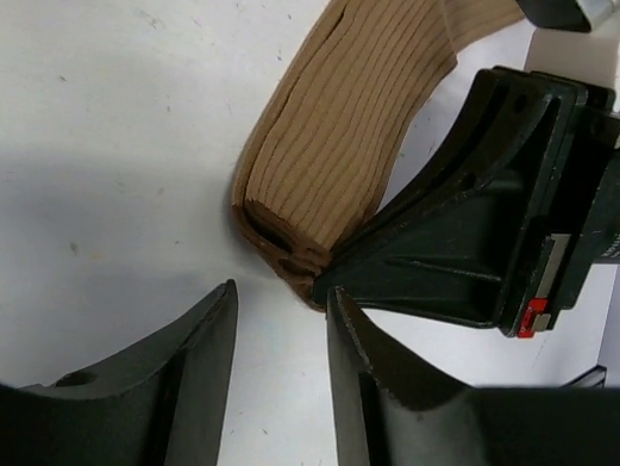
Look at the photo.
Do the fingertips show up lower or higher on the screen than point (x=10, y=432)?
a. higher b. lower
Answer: a
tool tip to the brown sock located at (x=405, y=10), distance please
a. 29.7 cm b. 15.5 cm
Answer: b
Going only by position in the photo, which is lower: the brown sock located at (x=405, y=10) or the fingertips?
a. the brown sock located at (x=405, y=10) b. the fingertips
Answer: b
